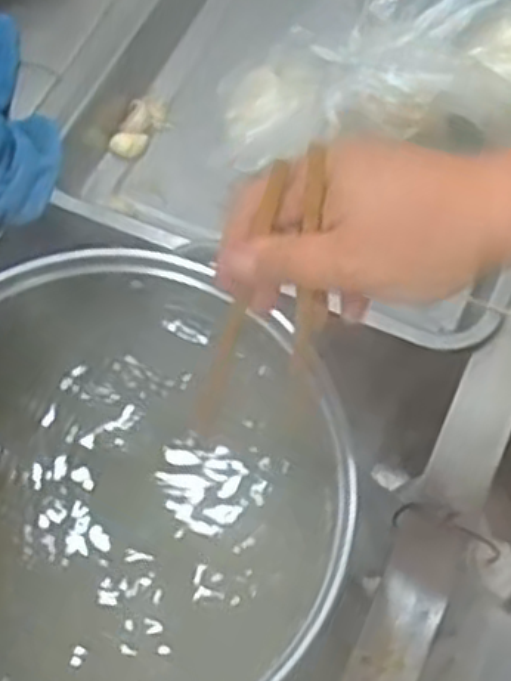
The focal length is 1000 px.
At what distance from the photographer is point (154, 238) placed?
0.671 m

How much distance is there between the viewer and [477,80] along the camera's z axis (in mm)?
653

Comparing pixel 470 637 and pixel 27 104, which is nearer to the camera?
pixel 470 637

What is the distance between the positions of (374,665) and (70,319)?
0.261 meters

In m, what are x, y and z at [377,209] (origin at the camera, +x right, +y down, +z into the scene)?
(0.051, -0.056, 0.422)

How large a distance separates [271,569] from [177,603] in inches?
2.27

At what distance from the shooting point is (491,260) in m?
0.421

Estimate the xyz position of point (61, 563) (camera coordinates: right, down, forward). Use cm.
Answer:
(-11.5, 13.2, 59.5)

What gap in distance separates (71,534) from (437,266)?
0.293m

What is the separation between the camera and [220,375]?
1.952 ft

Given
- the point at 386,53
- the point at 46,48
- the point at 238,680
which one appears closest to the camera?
the point at 238,680

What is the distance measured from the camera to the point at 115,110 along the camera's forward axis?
30.18 inches

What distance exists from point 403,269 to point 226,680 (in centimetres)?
27.7

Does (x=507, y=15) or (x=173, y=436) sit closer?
(x=173, y=436)

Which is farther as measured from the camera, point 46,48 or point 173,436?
point 46,48

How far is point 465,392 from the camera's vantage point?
26.61 inches

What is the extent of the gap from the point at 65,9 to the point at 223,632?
53.2 cm

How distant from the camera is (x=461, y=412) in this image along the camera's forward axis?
0.681 metres

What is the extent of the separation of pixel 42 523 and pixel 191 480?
0.093m

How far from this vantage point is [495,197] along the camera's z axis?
411 mm

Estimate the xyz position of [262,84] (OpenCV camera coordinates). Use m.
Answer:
(0.005, -0.187, 0.724)

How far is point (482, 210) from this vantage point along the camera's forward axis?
41.3 cm

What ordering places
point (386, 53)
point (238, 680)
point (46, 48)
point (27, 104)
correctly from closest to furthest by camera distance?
point (238, 680) → point (386, 53) → point (27, 104) → point (46, 48)
